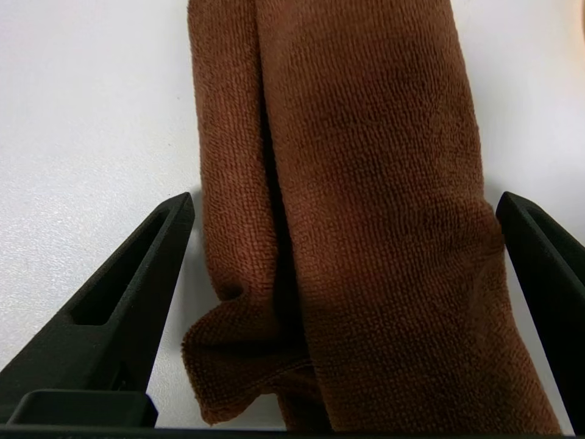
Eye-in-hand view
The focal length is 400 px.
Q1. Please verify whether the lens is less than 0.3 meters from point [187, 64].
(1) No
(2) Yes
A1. 2

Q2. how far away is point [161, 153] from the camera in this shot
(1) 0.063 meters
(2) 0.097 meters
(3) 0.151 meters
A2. 3

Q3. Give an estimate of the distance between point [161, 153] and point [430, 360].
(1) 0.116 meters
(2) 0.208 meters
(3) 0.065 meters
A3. 1

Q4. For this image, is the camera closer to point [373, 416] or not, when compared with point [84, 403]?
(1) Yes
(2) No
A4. 2

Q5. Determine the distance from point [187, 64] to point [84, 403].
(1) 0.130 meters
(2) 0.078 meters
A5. 1

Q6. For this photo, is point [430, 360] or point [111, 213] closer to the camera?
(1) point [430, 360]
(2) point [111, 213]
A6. 1

